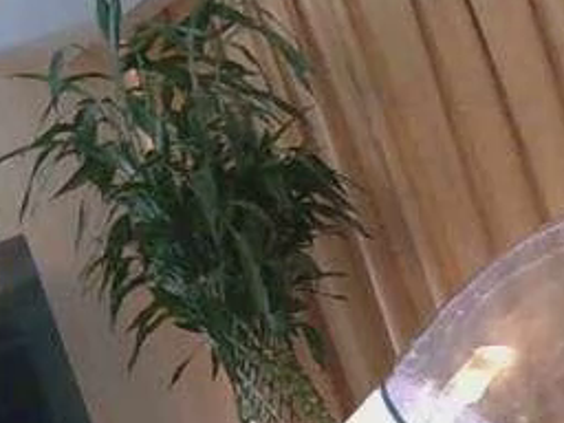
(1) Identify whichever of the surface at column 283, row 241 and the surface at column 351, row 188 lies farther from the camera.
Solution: The surface at column 351, row 188
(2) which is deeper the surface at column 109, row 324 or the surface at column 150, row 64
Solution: The surface at column 109, row 324
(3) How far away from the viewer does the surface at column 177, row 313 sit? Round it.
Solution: ~2.2 meters
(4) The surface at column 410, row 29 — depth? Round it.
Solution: ~2.6 meters
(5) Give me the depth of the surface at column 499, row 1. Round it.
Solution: ~2.4 meters
